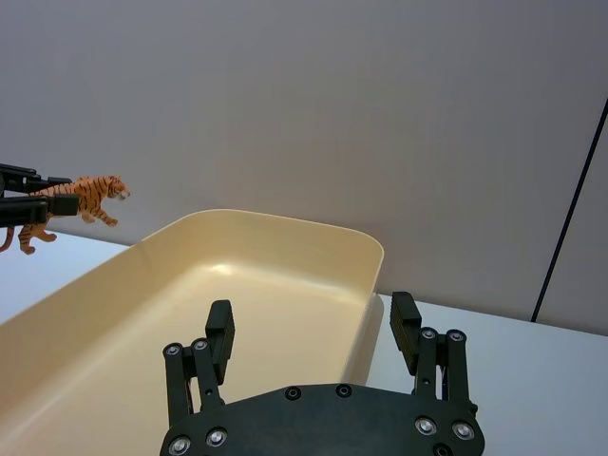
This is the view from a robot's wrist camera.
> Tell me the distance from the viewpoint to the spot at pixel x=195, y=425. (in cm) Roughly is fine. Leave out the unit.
11
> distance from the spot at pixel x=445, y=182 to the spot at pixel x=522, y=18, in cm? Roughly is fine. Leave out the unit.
15
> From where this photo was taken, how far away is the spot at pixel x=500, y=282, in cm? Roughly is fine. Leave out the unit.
41
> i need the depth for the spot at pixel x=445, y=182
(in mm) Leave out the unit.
381
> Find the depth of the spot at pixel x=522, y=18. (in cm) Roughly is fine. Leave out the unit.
30
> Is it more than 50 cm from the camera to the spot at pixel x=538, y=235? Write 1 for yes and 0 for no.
0
